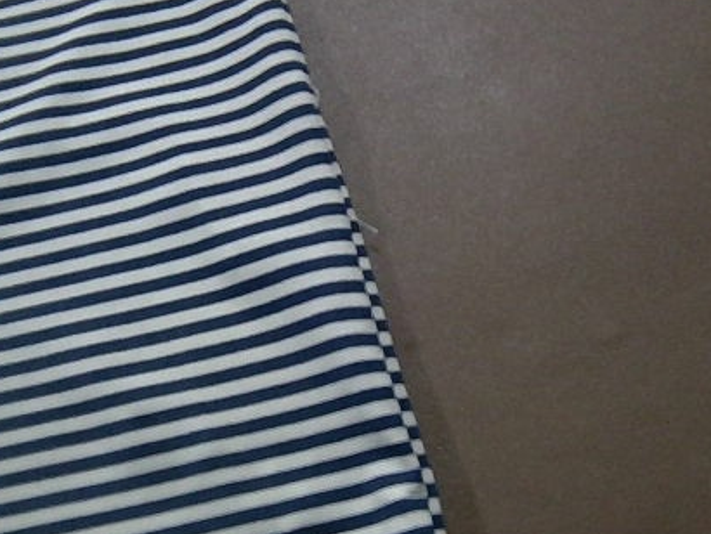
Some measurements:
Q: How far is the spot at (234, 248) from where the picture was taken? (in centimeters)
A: 18.8 centimeters
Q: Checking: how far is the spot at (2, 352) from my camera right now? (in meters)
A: 0.187 meters
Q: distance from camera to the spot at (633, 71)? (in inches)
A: 7.9 inches
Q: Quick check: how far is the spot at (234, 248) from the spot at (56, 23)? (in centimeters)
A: 8.3 centimeters
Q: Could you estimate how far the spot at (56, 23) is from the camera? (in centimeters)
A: 21.5 centimeters
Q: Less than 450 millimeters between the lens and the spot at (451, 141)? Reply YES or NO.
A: YES
